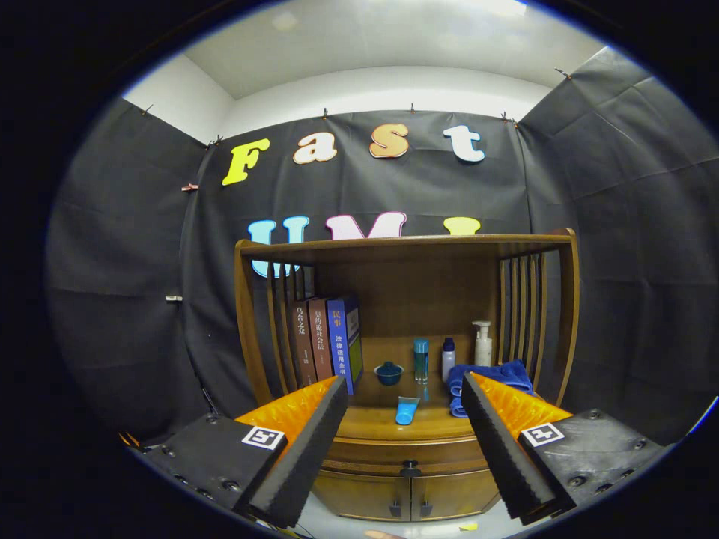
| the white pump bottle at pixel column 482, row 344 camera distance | 0.51 m |
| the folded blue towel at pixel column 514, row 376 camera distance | 0.38 m |
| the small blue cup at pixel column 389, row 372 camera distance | 0.56 m |
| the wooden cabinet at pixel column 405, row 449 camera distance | 0.31 m |
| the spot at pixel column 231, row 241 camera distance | 1.08 m |
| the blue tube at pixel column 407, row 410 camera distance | 0.39 m |
